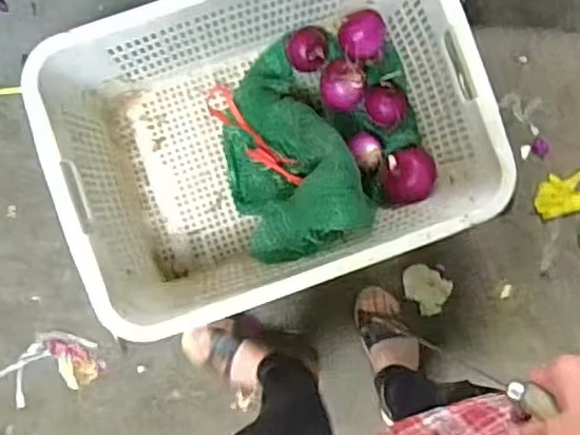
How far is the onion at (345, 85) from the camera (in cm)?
112.3
